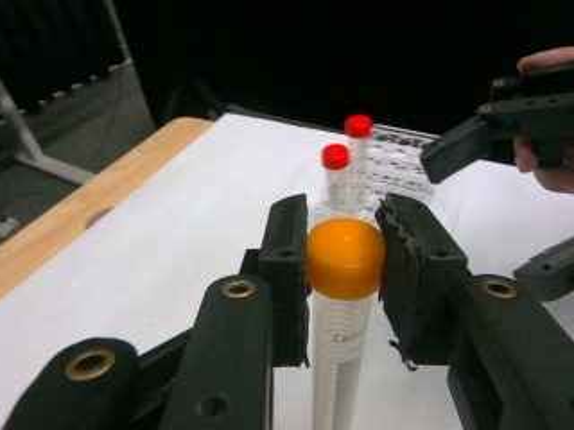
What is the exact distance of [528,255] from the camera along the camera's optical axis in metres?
0.362

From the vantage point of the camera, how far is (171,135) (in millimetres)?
618

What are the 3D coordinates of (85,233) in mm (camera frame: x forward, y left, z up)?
(429, 217, -20)

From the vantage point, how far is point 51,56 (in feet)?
6.636

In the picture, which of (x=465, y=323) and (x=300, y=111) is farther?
(x=300, y=111)

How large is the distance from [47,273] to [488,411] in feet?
1.385

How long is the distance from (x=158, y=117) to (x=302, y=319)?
62.57 inches

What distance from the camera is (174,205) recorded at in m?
0.455

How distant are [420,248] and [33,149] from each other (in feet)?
6.140

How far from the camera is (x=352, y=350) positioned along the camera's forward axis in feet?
0.380

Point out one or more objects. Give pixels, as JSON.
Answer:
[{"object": "orange-capped clear tube", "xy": [341, 260]}]

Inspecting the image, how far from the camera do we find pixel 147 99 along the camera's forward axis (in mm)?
1478

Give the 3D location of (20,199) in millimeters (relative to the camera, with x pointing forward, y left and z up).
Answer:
(1494, 992, 57)

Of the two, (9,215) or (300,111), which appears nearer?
(300,111)

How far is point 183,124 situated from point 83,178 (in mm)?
1079

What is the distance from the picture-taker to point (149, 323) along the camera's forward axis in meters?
0.339

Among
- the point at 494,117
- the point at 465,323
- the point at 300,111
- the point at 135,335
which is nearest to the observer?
the point at 465,323

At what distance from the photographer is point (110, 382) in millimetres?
56
